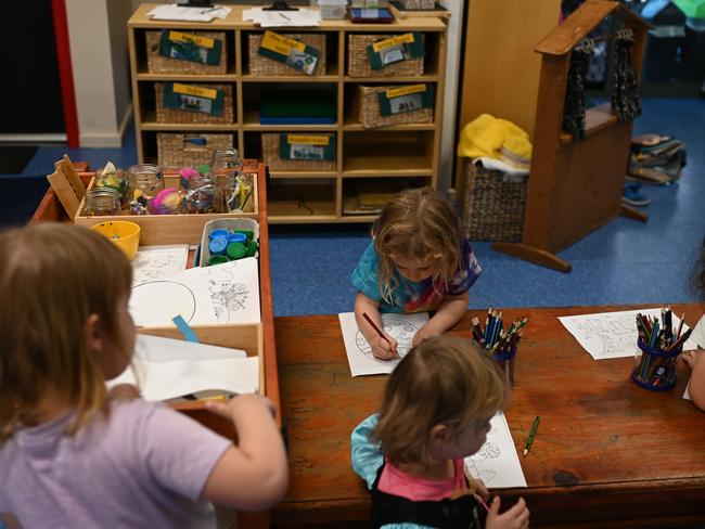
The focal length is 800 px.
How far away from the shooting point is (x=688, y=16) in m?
6.32

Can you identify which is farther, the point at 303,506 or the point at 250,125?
the point at 250,125

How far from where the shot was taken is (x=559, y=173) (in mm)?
3625

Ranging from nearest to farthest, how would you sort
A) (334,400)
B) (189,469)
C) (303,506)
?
(189,469)
(303,506)
(334,400)

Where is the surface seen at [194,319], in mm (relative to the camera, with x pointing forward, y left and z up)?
(1758, 349, -121)

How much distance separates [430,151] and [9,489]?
3.18 metres

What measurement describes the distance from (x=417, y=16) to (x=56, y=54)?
8.01ft

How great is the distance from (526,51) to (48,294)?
136 inches

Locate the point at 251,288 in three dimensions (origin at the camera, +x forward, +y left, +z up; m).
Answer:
(1.87, 0.24, -0.06)

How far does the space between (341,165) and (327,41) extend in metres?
0.64

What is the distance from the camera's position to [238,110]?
12.4ft

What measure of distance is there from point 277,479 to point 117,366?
267 millimetres

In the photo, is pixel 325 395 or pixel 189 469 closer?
pixel 189 469

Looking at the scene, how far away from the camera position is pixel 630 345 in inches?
76.2

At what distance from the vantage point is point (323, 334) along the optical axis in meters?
1.93

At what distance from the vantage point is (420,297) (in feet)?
6.56

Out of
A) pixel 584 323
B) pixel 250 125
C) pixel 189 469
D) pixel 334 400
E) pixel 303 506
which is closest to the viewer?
pixel 189 469

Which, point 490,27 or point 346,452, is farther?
point 490,27

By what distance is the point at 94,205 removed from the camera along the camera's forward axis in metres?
2.17

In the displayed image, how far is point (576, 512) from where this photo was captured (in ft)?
5.46

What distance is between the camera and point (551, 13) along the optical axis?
12.9 feet

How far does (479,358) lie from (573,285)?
2.51 metres

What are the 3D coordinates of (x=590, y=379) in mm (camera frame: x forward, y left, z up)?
(1791, -536, -260)
